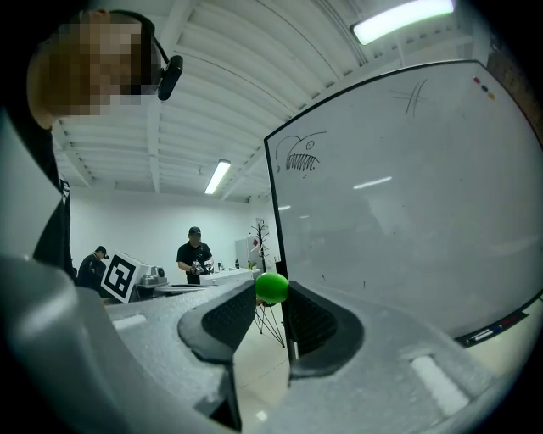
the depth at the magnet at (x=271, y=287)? The camera is 9.8 cm from the magnet at (x=271, y=287).
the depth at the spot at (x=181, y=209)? The camera is 275.5 cm from the spot at (x=181, y=209).
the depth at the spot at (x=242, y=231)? The camera is 362.0 cm from the spot at (x=242, y=231).
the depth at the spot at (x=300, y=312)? The camera is 7.5 cm from the spot at (x=300, y=312).
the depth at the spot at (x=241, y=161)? The camera is 240.0 cm from the spot at (x=241, y=161).
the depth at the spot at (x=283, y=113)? The camera is 148.3 cm from the spot at (x=283, y=113).
